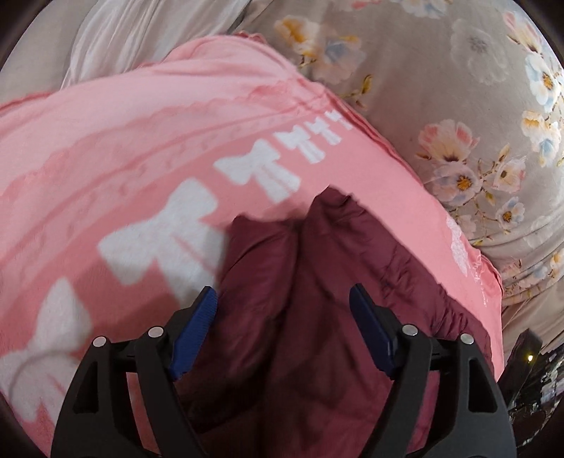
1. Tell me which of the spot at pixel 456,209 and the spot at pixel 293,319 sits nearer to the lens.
spot at pixel 293,319
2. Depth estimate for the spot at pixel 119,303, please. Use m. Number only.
0.099
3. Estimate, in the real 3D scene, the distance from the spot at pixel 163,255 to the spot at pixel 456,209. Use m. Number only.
0.935
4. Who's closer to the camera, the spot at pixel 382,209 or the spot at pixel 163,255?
spot at pixel 163,255
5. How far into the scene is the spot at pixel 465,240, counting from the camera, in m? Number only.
0.638
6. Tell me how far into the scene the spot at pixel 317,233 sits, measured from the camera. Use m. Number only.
0.172
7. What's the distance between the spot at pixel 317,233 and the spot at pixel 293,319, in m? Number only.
0.072
